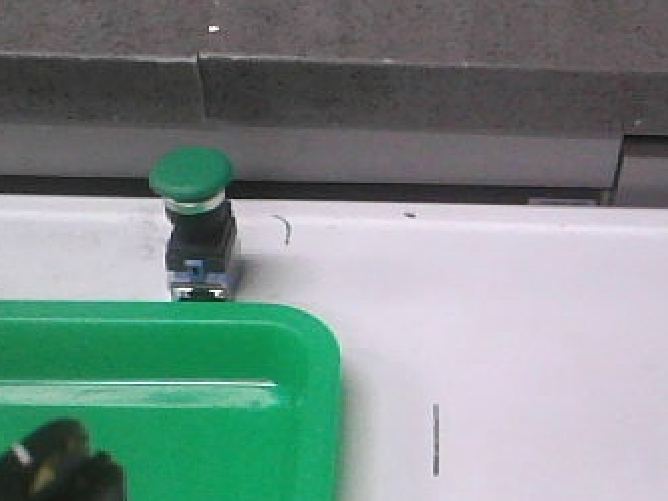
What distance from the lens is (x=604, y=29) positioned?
1.707 feet

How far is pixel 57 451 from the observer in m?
0.105

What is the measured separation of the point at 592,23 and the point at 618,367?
7.47 inches

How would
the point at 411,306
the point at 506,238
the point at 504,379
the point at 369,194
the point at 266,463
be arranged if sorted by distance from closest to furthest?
the point at 266,463 → the point at 504,379 → the point at 411,306 → the point at 506,238 → the point at 369,194

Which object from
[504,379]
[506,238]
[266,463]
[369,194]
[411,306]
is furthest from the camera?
[369,194]

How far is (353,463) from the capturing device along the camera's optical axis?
1.407 feet

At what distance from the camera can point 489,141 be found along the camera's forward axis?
1.774 ft

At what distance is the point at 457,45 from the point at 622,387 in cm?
19.2

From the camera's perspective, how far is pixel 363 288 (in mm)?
510

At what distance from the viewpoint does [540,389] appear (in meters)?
0.455

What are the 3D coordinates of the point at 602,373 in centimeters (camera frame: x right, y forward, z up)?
(12.7, 46.2, -5.8)

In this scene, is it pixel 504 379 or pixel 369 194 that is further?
pixel 369 194

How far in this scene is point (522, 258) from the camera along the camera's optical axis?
0.523m

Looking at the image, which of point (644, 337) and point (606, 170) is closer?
point (644, 337)

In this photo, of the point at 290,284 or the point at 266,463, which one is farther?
the point at 290,284

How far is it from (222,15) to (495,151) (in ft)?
0.546

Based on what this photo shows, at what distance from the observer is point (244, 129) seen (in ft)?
1.785

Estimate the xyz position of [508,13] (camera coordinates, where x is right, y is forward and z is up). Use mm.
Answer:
(95, 535, 130)

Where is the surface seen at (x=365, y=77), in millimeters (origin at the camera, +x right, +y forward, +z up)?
(16, 503, 88)

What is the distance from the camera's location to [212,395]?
0.459 m

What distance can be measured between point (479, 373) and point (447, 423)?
3.3 cm

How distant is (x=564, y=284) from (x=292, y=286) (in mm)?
141

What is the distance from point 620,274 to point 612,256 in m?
0.015
